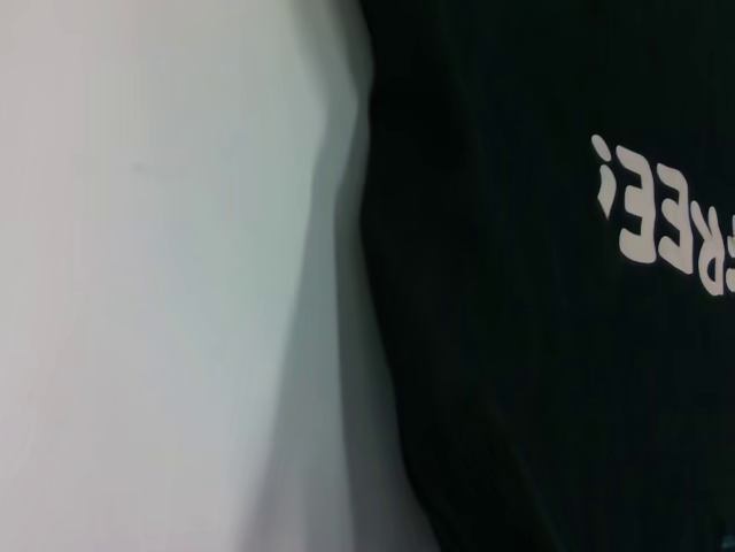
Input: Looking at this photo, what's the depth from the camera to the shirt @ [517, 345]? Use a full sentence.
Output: Along the camera's viewing axis, the shirt @ [517, 345] is 9.0 inches out.
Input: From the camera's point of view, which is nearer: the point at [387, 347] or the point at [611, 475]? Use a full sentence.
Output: From the camera's viewpoint, the closer of the point at [387, 347] and the point at [611, 475] is the point at [387, 347].
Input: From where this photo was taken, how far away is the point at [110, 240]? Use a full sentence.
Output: The point at [110, 240] sits 6.1 inches from the camera.
